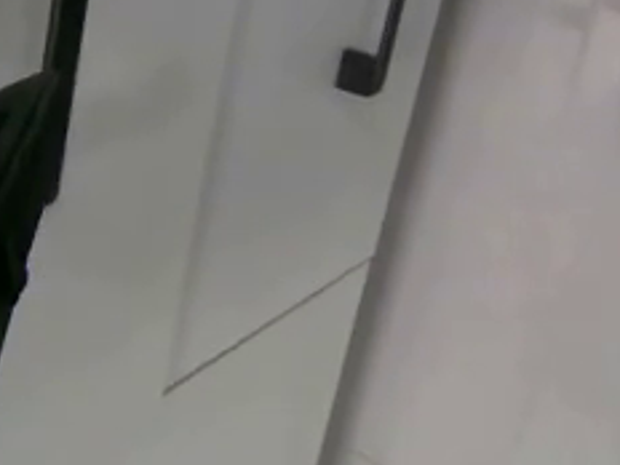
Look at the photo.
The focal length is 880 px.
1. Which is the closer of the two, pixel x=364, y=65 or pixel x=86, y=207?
Pixel x=86, y=207.
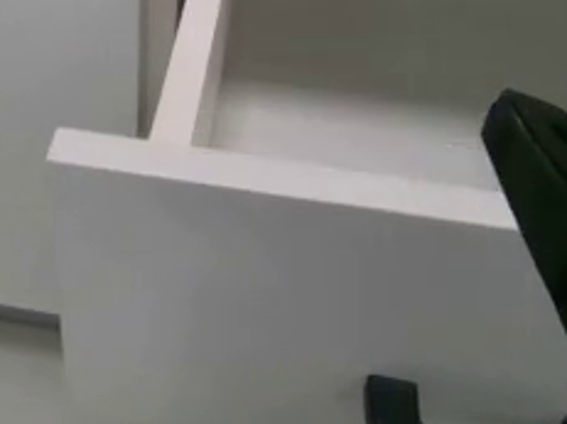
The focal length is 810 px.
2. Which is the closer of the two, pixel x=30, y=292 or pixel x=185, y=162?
Pixel x=185, y=162.
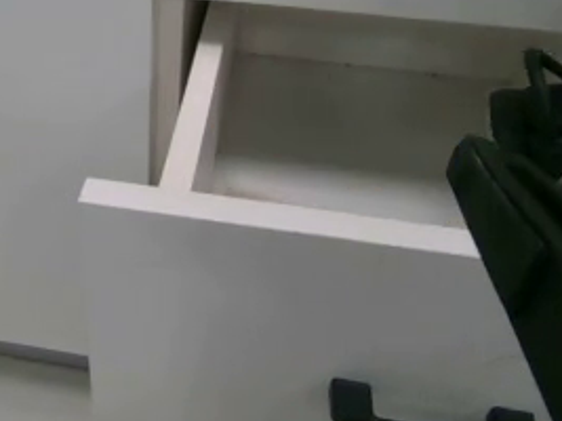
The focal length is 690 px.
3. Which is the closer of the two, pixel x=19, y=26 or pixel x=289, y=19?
Pixel x=19, y=26.
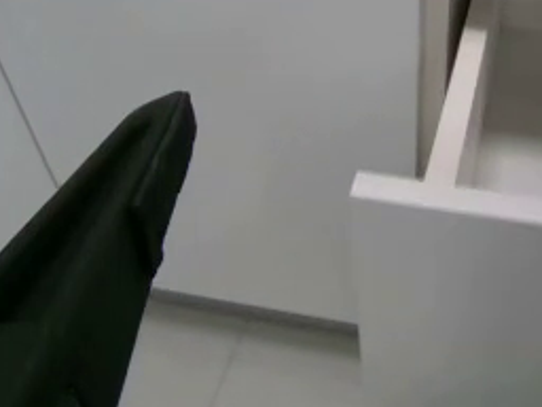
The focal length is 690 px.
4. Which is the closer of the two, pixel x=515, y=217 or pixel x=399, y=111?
Pixel x=515, y=217.
